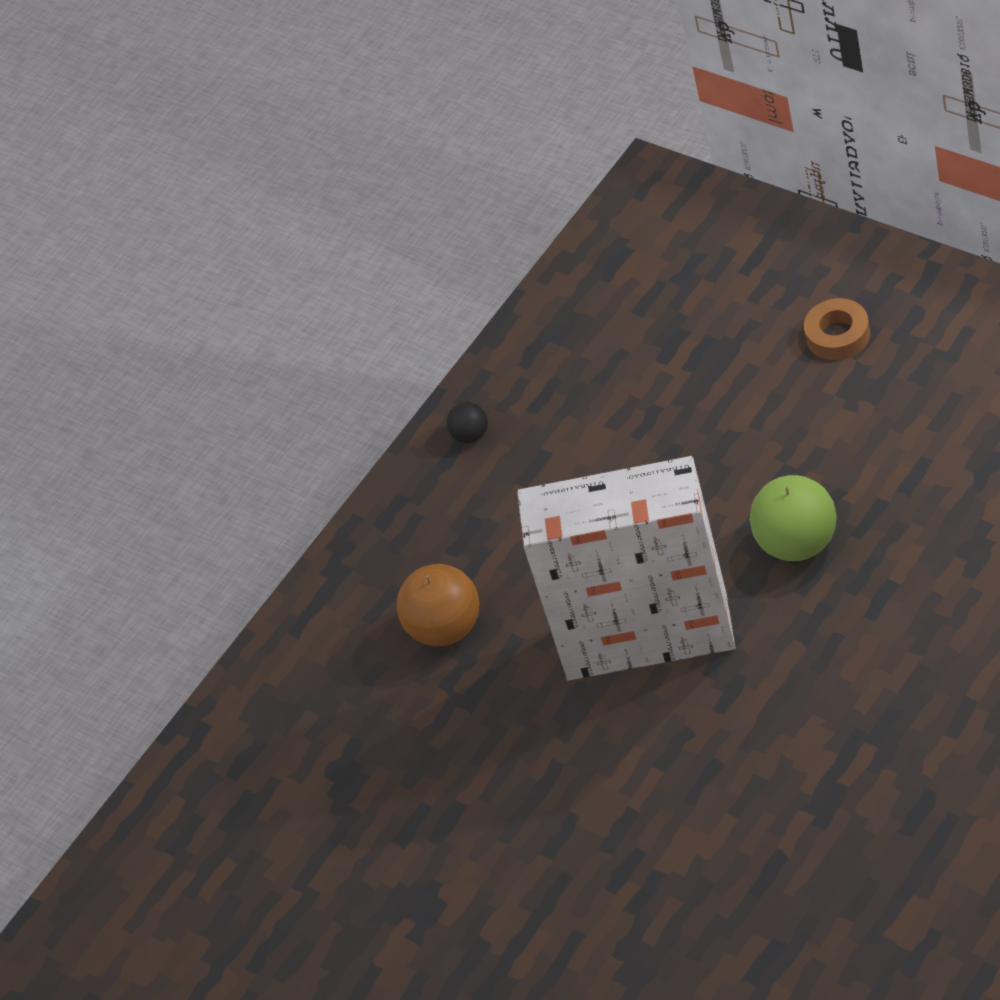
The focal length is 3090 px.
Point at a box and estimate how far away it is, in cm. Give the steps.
Location: (626, 568)
Edges: (537, 586), (715, 552)
Size in pixels = sqrt((715 - 537)**2 + (586 - 552)**2) = 181 px
True size ~ 15.6 cm
Distance = focal length * true size / size in pixels = 3090 * 15.6 / 181 = 266.3 cm
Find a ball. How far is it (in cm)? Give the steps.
Location: (467, 422)
Edges: (446, 422), (487, 422)
Size in pixels = 487 - 446 = 41 px
True size ~ 3.9 cm
Distance = focal length * true size / size in pixels = 3090 * 3.9 / 41 = 293.9 cm
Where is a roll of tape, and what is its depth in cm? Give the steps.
Location: (838, 342)
Edges: (805, 335), (868, 323)
Size in pixels = sqrt((868 - 805)**2 + (335 - 323)**2) = 64 px
True size ~ 6.1 cm
Distance = focal length * true size / size in pixels = 3090 * 6.1 / 64 = 294.5 cm
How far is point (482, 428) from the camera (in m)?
2.96
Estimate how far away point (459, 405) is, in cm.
296.6
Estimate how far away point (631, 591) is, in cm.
269.4
